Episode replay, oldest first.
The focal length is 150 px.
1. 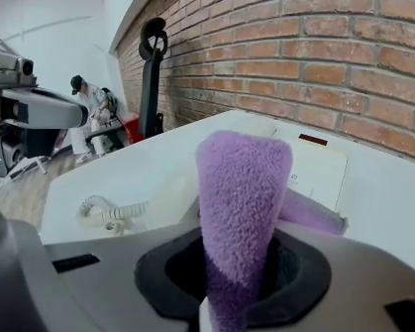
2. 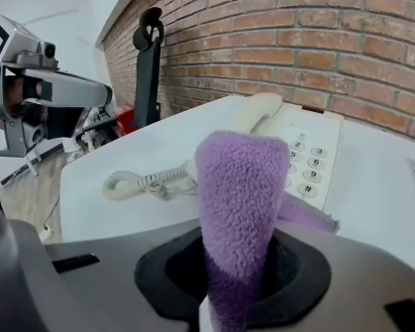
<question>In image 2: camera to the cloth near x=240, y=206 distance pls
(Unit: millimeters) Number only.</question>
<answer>61</answer>
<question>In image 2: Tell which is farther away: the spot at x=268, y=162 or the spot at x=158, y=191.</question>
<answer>spot at x=158, y=191</answer>
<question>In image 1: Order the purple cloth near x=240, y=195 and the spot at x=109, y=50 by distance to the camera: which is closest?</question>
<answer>purple cloth near x=240, y=195</answer>
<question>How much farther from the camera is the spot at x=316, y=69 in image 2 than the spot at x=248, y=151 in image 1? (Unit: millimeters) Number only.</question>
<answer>233</answer>
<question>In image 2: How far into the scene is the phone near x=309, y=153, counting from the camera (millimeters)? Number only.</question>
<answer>153</answer>
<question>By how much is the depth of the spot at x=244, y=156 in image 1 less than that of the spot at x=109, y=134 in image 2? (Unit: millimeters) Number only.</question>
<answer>935</answer>
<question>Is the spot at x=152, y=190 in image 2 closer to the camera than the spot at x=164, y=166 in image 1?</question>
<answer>yes</answer>
